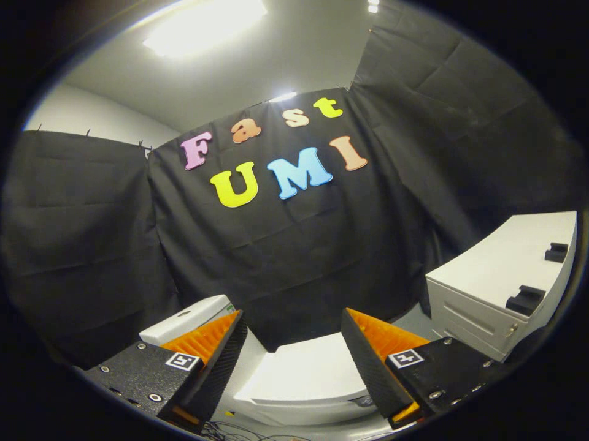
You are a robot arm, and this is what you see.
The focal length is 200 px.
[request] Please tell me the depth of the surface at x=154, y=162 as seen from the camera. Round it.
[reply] approx. 137cm
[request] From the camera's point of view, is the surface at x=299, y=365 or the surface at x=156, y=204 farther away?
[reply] the surface at x=156, y=204
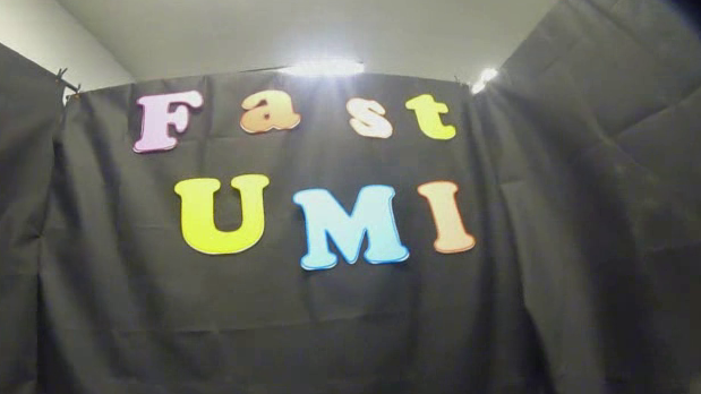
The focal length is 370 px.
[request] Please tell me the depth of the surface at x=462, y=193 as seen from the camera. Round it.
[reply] approx. 148cm
